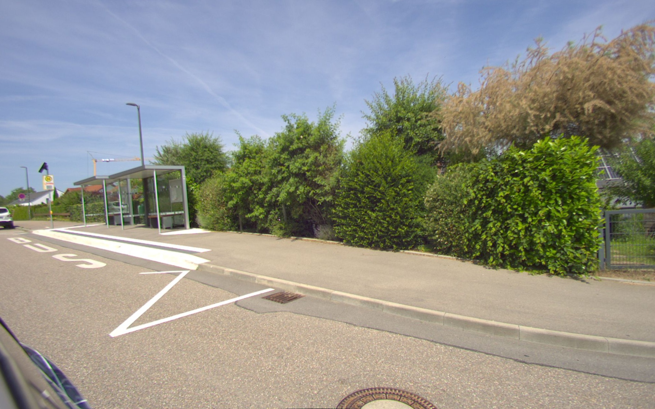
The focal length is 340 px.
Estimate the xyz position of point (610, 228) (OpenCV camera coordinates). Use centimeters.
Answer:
(487, 41, 575)

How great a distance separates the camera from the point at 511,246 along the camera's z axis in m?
6.25

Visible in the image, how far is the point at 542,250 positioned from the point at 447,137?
3627 millimetres

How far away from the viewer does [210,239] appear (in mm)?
10874

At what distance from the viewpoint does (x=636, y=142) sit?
6.91m

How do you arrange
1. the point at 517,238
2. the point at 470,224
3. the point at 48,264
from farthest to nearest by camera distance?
the point at 48,264
the point at 470,224
the point at 517,238

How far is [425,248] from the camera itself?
25.9 feet

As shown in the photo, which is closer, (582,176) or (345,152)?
(582,176)

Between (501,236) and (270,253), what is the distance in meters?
4.93

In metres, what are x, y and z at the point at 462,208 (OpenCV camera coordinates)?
(2.84, 0.11, 6.92)

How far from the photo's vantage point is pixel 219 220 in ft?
42.0

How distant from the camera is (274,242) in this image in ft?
31.6

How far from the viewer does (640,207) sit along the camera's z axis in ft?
18.5

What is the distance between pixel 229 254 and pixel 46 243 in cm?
1135

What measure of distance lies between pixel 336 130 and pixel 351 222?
111 inches

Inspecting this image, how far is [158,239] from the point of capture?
11.8 metres

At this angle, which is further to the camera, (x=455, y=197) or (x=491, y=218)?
(x=455, y=197)

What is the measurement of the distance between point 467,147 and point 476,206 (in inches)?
59.8

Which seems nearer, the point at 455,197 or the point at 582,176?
the point at 582,176

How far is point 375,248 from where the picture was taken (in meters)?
8.36

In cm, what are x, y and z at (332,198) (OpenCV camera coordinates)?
(25, -11, 884)

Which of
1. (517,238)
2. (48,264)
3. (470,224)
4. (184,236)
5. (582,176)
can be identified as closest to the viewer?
(582,176)

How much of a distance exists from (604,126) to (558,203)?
1.57 m
